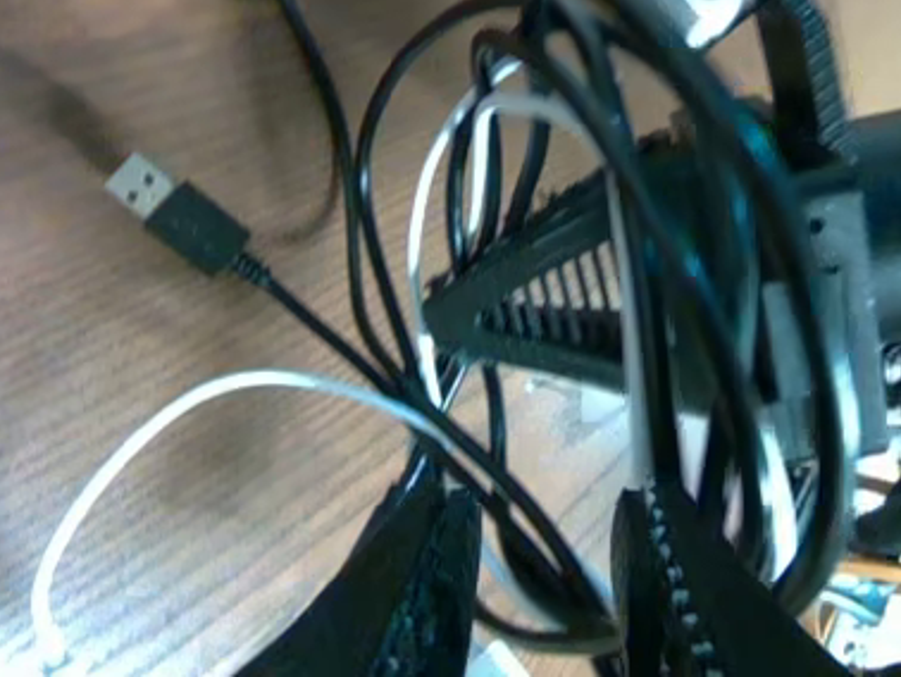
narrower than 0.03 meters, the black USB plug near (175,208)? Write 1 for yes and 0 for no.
1

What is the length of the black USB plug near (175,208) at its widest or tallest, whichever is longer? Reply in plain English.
The longest measurement of the black USB plug near (175,208) is around 0.041 meters.

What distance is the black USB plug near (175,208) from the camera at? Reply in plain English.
From the lens, the black USB plug near (175,208) is about 0.222 meters away.

